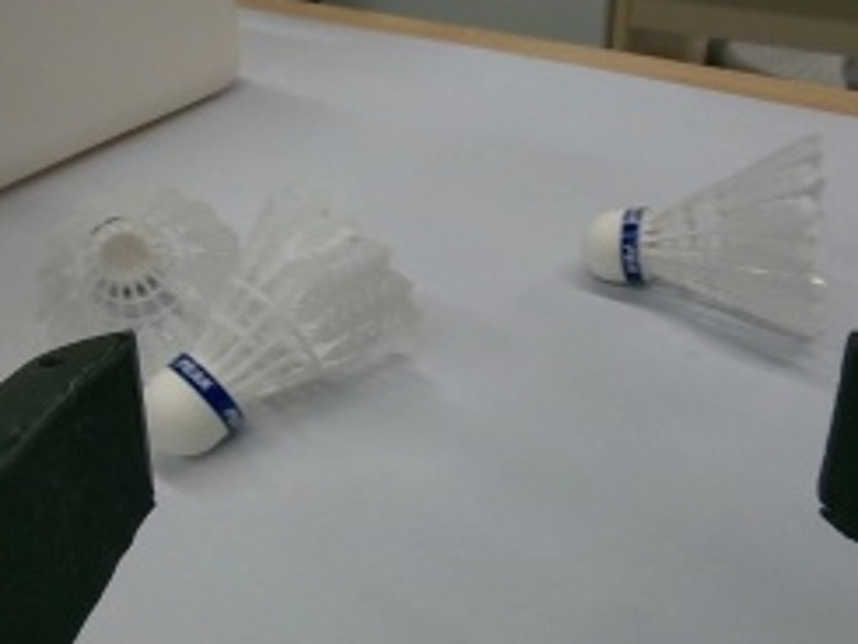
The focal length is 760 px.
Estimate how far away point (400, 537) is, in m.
0.189
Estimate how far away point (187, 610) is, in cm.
17.5
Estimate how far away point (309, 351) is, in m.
0.216
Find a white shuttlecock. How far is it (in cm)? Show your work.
Position in the image: (730, 246)
Edges: (585, 242), (817, 236)
Apparent size = √((817 - 585)² + (242 - 236)²) = 232 px
Physical size ≈ 7.5 cm
Depth = focal length × physical size / apparent size = 760 × 7.5 / 232 = 24.6 cm
